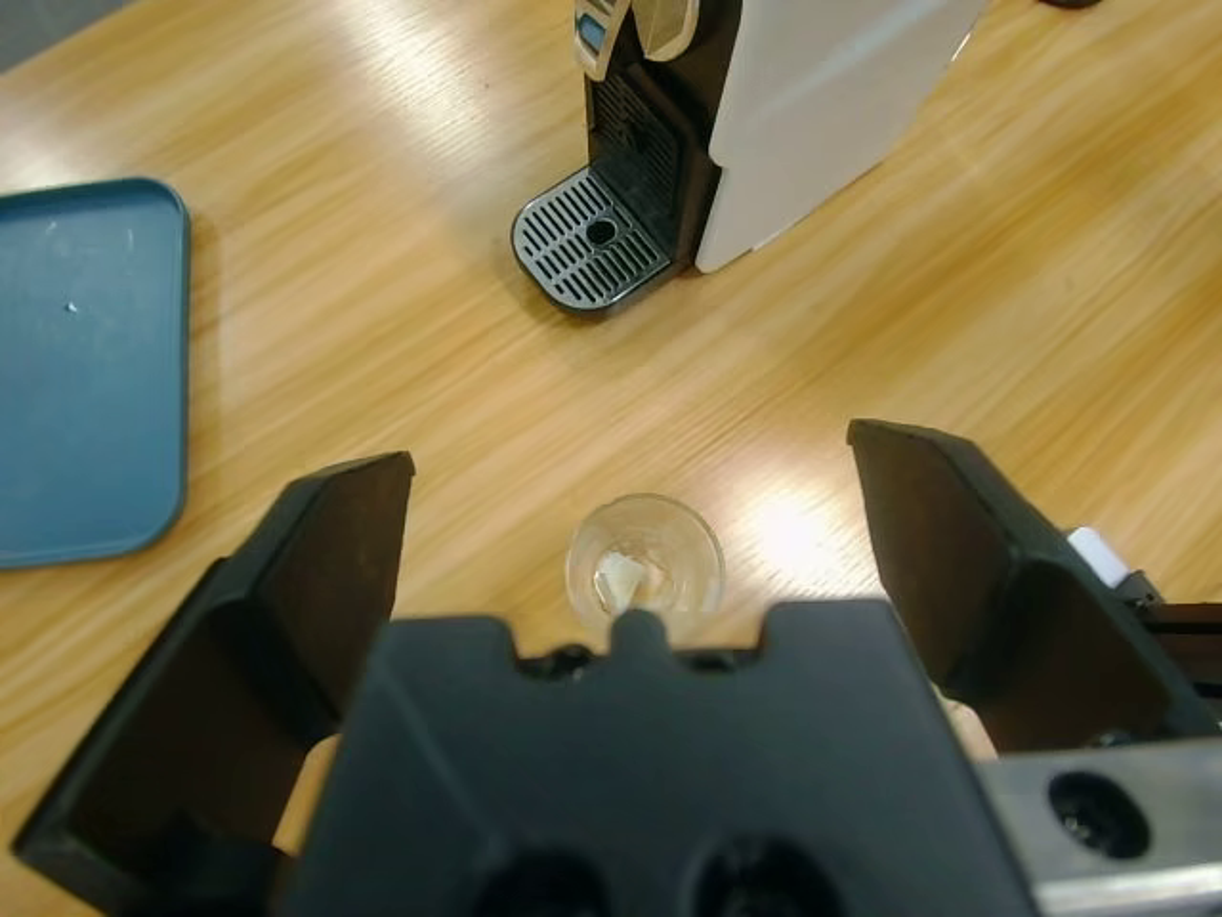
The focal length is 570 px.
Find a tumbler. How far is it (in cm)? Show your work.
Location: (646, 558)
Edges: (565, 564), (724, 568)
Apparent size = √((724 - 565)² + (568 - 564)²) = 159 px
True size ≈ 9.4 cm
Distance = focal length × true size / apparent size = 570 × 9.4 / 159 = 33.7 cm
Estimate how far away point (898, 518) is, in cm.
10.1
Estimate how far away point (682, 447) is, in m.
0.353
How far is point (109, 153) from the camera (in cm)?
36.2
